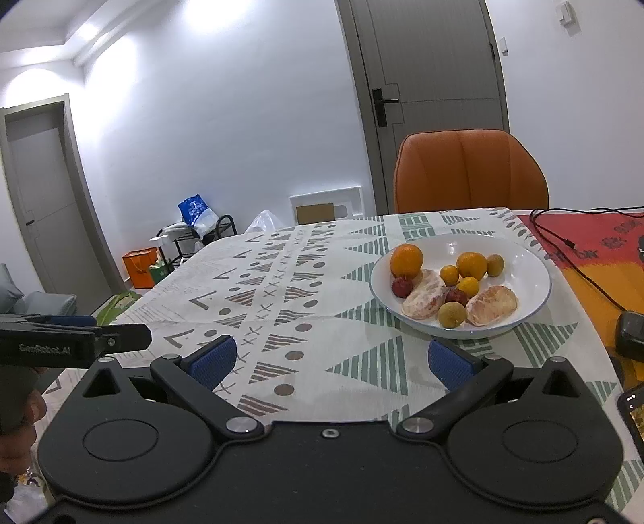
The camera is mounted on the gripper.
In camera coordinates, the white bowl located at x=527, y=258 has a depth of 0.31 metres.
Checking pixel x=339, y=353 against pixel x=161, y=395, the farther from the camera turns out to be pixel x=339, y=353.
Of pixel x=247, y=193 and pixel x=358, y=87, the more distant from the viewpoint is pixel x=247, y=193.
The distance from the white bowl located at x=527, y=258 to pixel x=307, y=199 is 1.66 metres.
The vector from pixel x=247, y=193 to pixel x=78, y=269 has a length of 1.75 metres.
